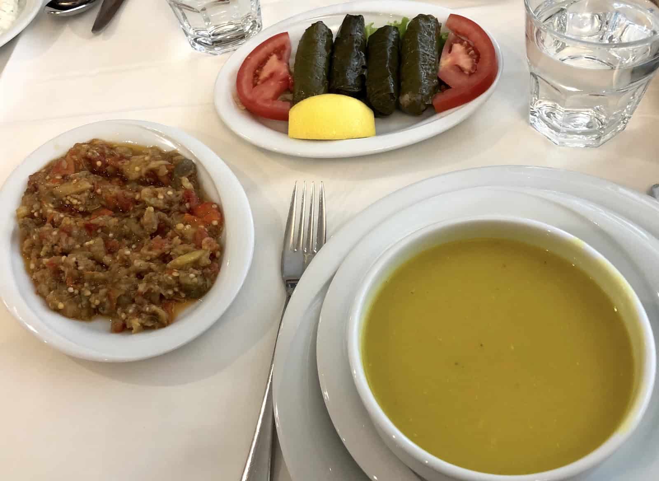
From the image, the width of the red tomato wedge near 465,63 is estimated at 1.5 inches.
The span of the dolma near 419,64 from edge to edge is 1.0 inches.
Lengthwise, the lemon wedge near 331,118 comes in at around 2.1 inches.
